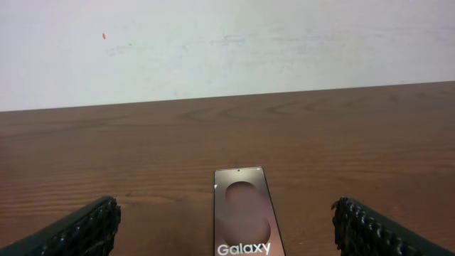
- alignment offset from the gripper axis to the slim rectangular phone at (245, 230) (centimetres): 1.9 right and 15.0 down
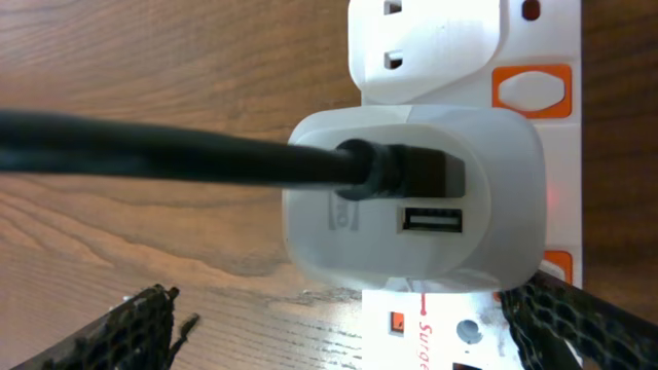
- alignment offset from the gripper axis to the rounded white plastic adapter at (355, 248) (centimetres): 0.8 right and 2.1 up
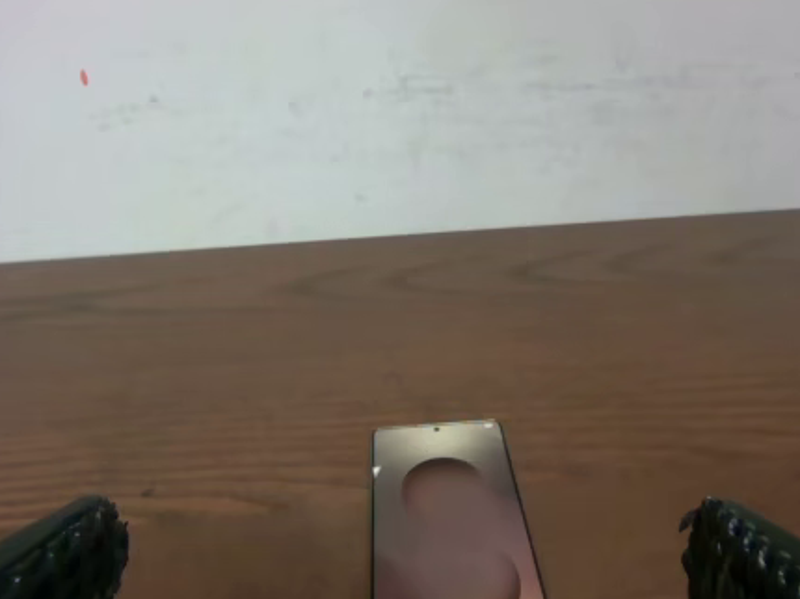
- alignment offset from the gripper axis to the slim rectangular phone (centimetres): 1.9 right and 14.9 down
